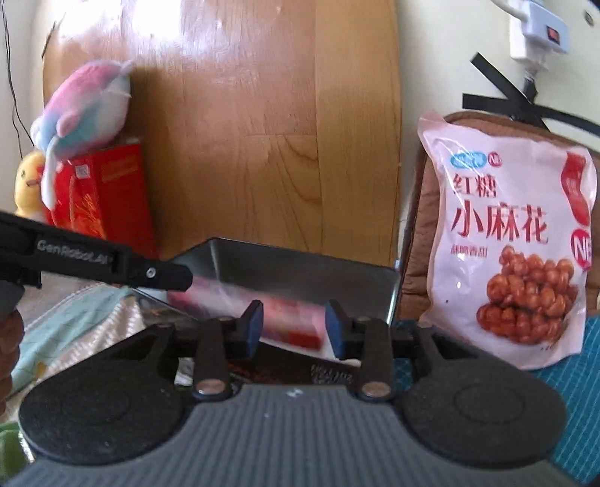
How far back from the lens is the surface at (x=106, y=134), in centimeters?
29.6 centimeters
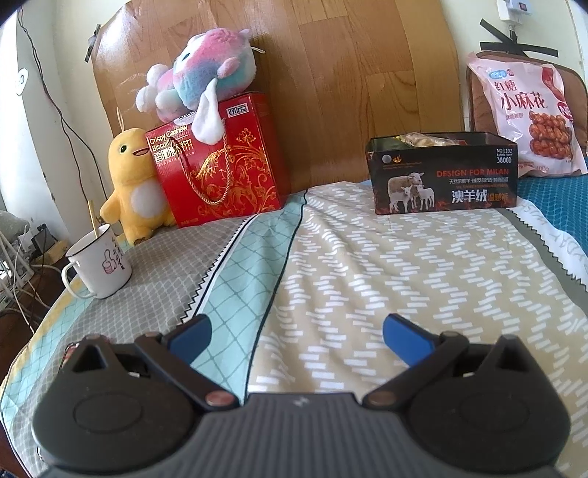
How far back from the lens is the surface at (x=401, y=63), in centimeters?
36.4 centimeters
